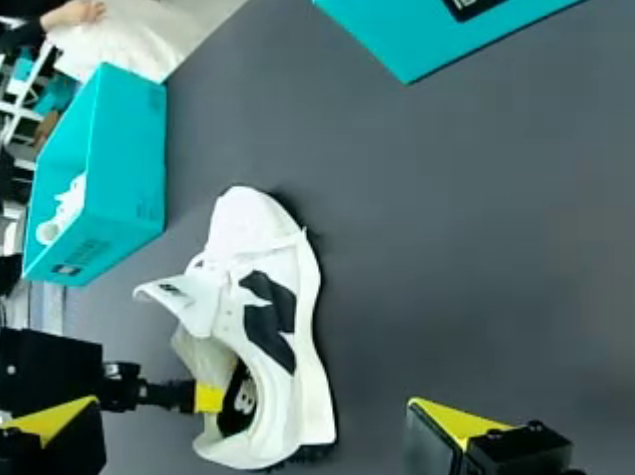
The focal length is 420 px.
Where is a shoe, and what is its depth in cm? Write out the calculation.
Location: (245, 299)
Endpoints: (178, 356), (316, 302)
Size in pixels = sqrt((316 - 178)^2 + (356 - 302)^2) = 148 px
Actual size: about 13.9 cm
Distance from the camera = focal length * actual size / size in pixels = 420 * 13.9 / 148 = 39.4 cm
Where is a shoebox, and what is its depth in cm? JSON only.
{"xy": [111, 139], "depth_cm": 61.7}
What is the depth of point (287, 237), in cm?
40.7
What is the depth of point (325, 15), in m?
0.46
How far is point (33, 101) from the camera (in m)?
3.64
